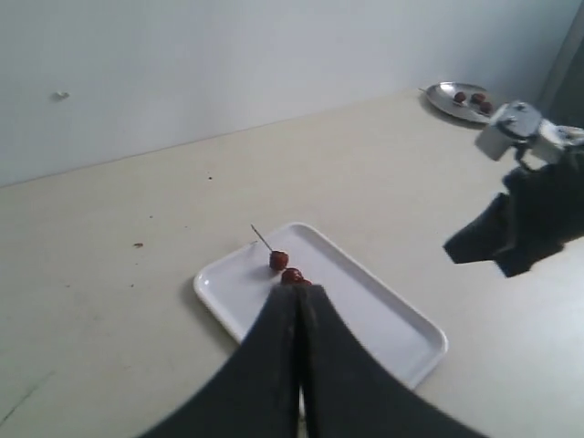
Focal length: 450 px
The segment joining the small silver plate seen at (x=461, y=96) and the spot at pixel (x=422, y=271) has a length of 24 inches.
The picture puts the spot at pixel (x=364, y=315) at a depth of 21 inches.
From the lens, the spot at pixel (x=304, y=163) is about 30 inches away.
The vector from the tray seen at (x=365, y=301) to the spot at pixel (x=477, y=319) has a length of 5 inches.
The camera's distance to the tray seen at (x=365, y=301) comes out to 21 inches.
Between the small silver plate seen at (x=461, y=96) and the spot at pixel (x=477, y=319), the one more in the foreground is the spot at pixel (x=477, y=319).
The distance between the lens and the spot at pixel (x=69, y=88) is 24 inches.
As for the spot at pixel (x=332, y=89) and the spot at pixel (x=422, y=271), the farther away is the spot at pixel (x=332, y=89).
